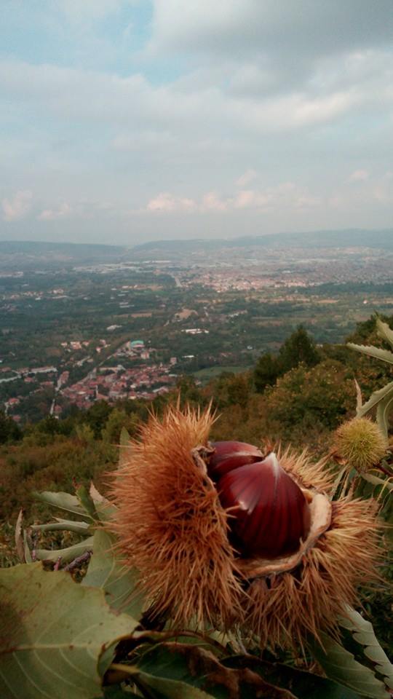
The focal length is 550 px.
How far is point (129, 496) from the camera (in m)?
0.176
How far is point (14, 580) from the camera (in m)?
0.162
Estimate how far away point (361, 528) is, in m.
0.173
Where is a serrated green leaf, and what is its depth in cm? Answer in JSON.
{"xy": [113, 577], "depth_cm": 17.3}
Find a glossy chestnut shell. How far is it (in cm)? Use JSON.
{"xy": [260, 504], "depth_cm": 17.2}
